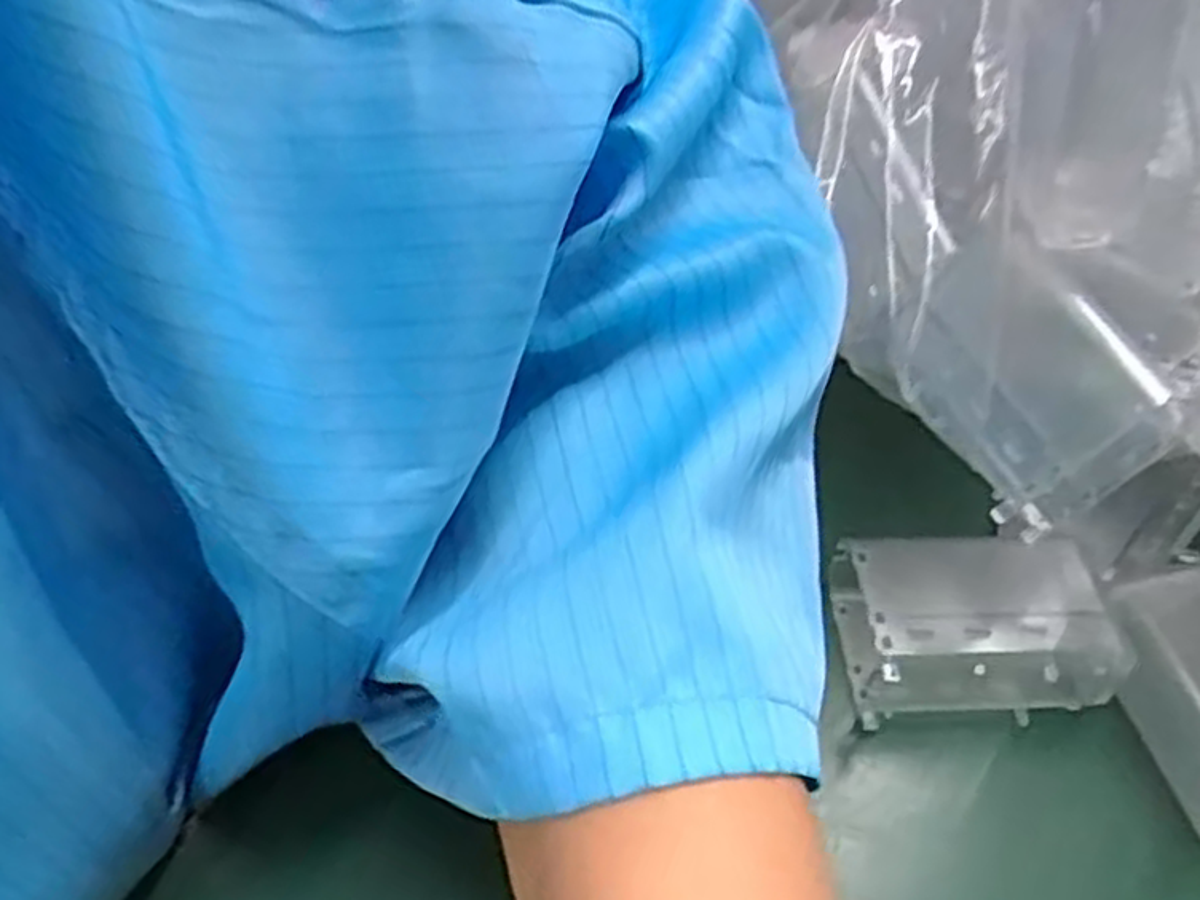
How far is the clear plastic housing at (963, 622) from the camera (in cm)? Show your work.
Endpoints: (840, 649), (1128, 641)
Real size: about 6.6 cm
Apparent size = sqrt((1128 - 840)^2 + (649 - 641)^2) = 288 px
Focal length: about 1090 px
Distance from the camera = focal length * real size / apparent size = 1090 * 6.6 / 288 = 25.0 cm
